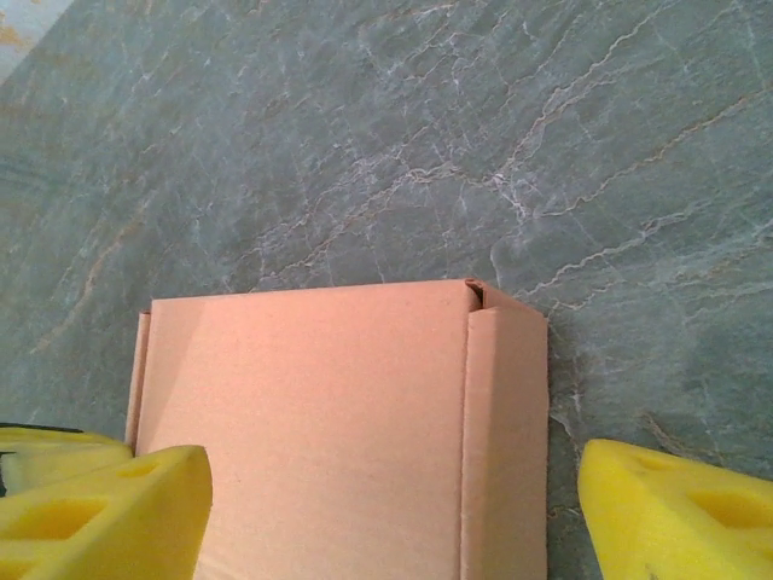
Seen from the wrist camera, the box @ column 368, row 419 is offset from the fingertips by 0.6 centimetres to the left.
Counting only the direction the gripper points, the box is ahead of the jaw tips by 2.1 centimetres.
